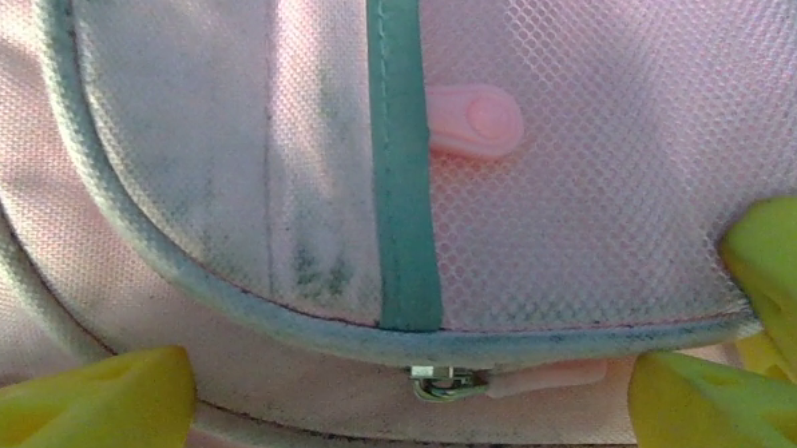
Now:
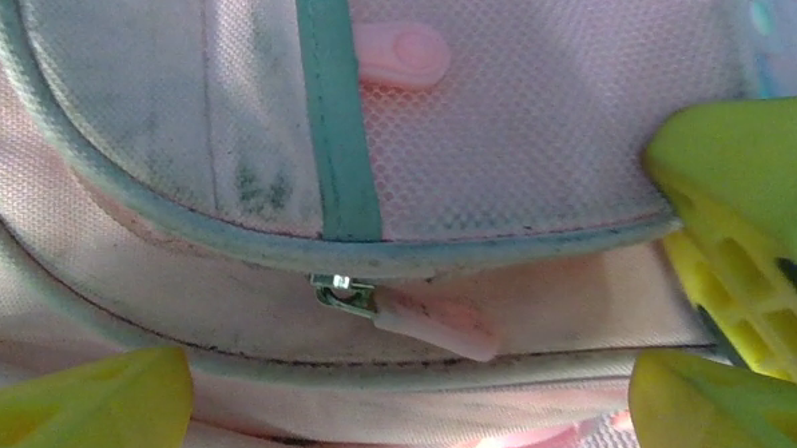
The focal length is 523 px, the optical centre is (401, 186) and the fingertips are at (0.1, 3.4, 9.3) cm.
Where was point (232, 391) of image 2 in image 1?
out of view
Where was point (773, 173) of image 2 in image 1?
out of view
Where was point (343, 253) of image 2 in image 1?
[401, 347]
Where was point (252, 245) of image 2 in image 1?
[306, 334]
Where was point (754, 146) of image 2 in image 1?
out of view
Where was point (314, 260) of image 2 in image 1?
[370, 351]
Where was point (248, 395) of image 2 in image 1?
out of view
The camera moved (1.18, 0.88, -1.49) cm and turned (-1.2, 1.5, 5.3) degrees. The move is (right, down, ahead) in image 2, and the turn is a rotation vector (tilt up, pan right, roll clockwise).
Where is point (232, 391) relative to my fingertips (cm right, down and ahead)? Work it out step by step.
Match in image 1: out of view, so can't triangulate
Estimated depth: about 11.2 cm
Right of the camera = (x - centre x) * depth / focal length = (232 - 401) * 11.2 / 523 = -3.6 cm
Down from the camera = (y - centre y) * depth / focal length = (391 - 186) * 11.2 / 523 = 4.4 cm
Offset = (right, down, depth) - fingertips = (-3.6, 4.4, 11.2) - (0.1, 3.4, 9.3) = (-3.7, 1.0, 1.9) cm
If I closed now, would that point be between the fingertips? maybe
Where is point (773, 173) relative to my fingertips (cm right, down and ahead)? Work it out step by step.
Match in image 1: out of view, so can't triangulate
Estimated depth: about 8.1 cm
Right of the camera = (x - centre x) * depth / focal length = (773 - 401) * 8.1 / 523 = 5.8 cm
Down from the camera = (y - centre y) * depth / focal length = (173 - 186) * 8.1 / 523 = -0.2 cm
Offset = (right, down, depth) - fingertips = (5.8, -0.2, 8.1) - (0.1, 3.4, 9.3) = (5.7, -3.6, -1.2) cm
If I closed now, would that point be between the fingertips? no
